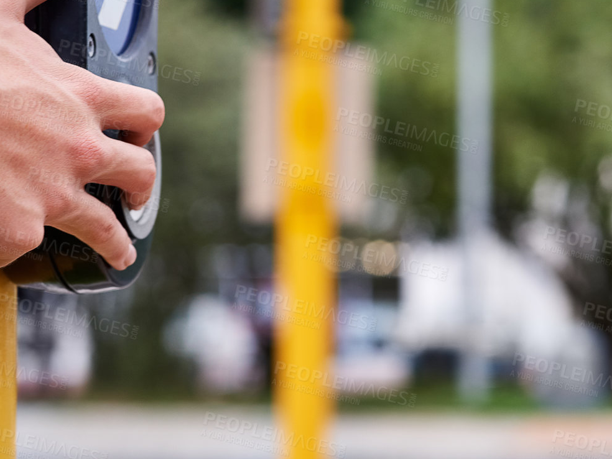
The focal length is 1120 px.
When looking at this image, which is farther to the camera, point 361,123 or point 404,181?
point 404,181

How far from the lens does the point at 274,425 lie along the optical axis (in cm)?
1461

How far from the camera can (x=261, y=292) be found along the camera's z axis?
2284 centimetres

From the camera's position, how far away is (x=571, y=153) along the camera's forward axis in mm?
17002

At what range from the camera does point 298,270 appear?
3.97 m

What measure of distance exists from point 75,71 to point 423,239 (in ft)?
62.4

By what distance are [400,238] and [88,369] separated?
5697 millimetres

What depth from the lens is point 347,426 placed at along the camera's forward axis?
14.5m

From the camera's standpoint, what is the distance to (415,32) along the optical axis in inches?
689

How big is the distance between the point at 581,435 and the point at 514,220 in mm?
6362

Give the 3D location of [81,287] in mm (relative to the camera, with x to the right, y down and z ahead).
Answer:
(-212, 55, 1069)

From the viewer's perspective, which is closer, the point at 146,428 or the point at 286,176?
the point at 286,176

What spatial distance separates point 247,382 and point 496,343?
613cm

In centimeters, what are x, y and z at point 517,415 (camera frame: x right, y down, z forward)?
(295, 259, 1560)

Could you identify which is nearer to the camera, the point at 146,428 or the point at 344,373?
the point at 146,428

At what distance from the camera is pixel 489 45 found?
57.0ft

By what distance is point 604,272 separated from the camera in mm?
18805

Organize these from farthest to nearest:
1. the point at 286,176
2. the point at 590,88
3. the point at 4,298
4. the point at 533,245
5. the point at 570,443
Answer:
the point at 533,245
the point at 590,88
the point at 570,443
the point at 286,176
the point at 4,298

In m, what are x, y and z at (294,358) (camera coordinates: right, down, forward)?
(-0.04, 0.45, 3.97)

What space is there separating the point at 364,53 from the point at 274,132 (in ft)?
1.65

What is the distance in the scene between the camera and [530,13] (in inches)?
692

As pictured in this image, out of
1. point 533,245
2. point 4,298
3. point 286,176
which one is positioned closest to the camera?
point 4,298

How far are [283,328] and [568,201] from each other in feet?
48.3
